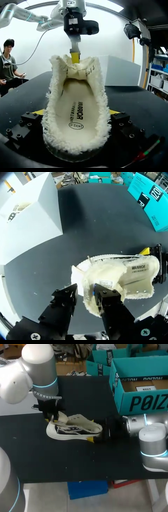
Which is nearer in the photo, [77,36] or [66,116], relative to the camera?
[66,116]

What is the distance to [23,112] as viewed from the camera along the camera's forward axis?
0.10 m

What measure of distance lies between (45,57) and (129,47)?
1948 mm

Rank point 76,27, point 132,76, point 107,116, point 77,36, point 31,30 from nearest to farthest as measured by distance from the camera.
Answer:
point 107,116, point 76,27, point 77,36, point 132,76, point 31,30

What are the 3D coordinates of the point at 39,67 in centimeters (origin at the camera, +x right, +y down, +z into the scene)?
(-96.2, -35.8, 136.2)

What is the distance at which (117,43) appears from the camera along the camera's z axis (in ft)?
4.48

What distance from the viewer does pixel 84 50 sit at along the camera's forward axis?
1401 millimetres

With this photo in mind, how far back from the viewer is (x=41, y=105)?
136 mm

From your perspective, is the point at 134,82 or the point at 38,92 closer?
the point at 38,92

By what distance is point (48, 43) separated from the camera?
48.51 inches

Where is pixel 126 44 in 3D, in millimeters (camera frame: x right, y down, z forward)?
(1040, -910, 1359)

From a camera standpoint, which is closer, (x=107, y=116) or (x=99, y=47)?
(x=107, y=116)

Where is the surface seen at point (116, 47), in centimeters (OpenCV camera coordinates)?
(75.7, -81.1, 139.6)

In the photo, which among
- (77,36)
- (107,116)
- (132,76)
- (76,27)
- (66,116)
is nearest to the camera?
(107,116)

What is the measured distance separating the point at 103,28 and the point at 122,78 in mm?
1488

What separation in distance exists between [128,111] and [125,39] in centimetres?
183.7

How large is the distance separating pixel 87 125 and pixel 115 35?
1813mm

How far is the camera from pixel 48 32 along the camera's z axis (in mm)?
1137

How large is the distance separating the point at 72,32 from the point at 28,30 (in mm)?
1859

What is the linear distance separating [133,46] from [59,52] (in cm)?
150.8

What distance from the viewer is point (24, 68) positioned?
129.2cm

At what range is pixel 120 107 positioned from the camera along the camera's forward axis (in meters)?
0.17

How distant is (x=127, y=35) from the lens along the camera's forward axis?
1000 millimetres
